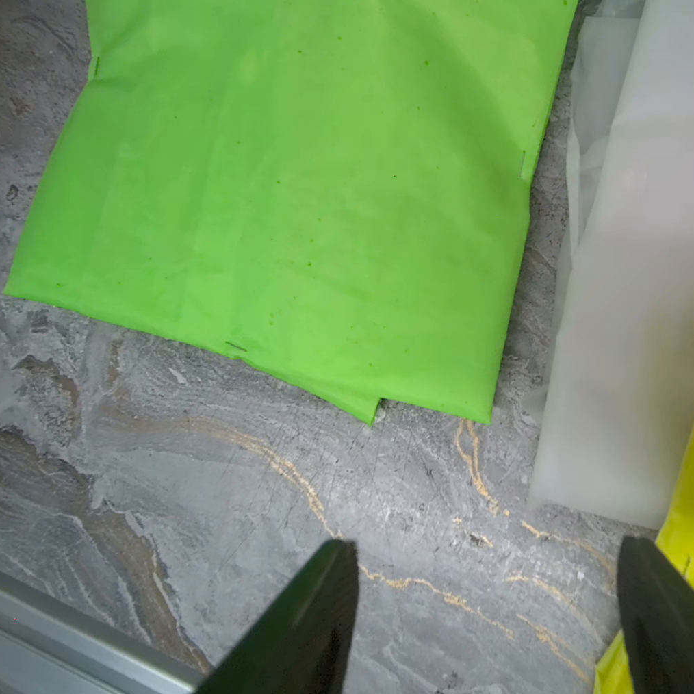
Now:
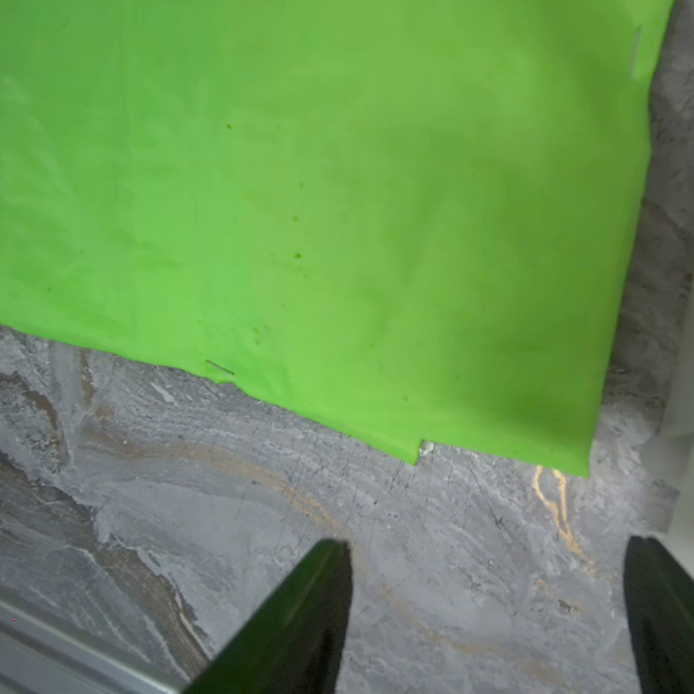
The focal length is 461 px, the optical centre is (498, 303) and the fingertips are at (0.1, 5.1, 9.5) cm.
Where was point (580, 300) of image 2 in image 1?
[487, 303]
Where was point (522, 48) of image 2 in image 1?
[458, 154]
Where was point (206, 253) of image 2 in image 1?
[245, 262]
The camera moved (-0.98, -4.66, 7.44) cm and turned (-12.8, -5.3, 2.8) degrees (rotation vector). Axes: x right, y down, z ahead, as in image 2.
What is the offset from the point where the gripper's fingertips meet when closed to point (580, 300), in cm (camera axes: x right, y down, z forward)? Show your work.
Match in image 1: (487, 303)
Lens distortion: small
Without the rotation = (487, 303) rotated by (12.8, 5.3, -2.8) degrees = (528, 198)
Parallax in y = 198 - 300 = -102 px
Pixels from centre = 198 - 303 = -105 px
Depth = (focal length * move down - pixels from centre * move ahead) / parallax = (461 * (-4.66) - (-105) * 7.44) / (-102) = (-2148.26 - (-781.2)) / (-102) = -1367.06 / (-102) = 13.4 cm
Right of the camera = (x - centre x) * depth / focal length = (580 - 498) * 13.4 / 461 = 2.4 cm
Down from the camera = (y - centre y) * depth / focal length = (300 - 303) * 13.4 / 461 = -0.1 cm
Offset = (right, down, depth) - fingertips = (2.4, -0.1, 13.4) - (0.1, 5.1, 9.5) = (2.3, -5.2, 3.9) cm
Between the fingers? no
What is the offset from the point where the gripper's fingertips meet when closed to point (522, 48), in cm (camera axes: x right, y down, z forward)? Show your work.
Match in image 1: (458, 154)
Lens distortion: small
Without the rotation = (458, 154) rotated by (12.8, 5.3, -2.8) degrees = (488, 32)
Parallax in x = 488 - 522 = -34 px
Pixels from centre = 488 - 498 = -10 px
Depth = (focal length * move right - pixels from centre * move ahead) / parallax = (461 * (-0.98) - (-10) * 7.44) / (-34) = (-451.78 - (-74.4)) / (-34) = -377.38 / (-34) = 11.1 cm
Right of the camera ~ 0.6 cm
Down from the camera ~ -5.7 cm
Offset = (right, down, depth) - fingertips = (0.6, -5.7, 11.1) - (0.1, 5.1, 9.5) = (0.5, -10.8, 1.6) cm
Between the fingers? no
